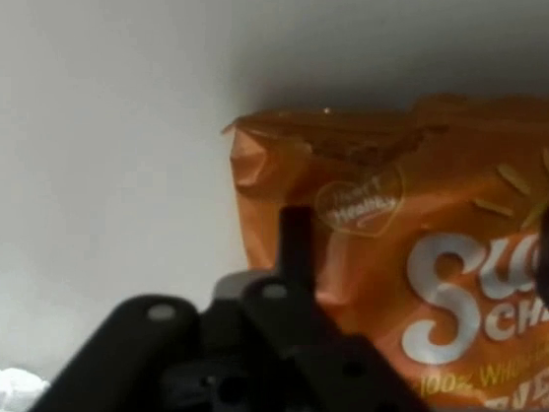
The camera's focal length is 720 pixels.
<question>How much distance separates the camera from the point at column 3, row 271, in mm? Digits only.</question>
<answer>197</answer>
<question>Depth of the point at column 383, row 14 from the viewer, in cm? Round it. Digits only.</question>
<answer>17</answer>
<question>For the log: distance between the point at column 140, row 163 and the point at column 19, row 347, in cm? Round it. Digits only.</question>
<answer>7</answer>
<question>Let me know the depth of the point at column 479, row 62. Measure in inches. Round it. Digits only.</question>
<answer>7</answer>
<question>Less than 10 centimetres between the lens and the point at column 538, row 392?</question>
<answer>no</answer>
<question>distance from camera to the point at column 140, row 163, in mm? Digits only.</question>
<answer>187</answer>
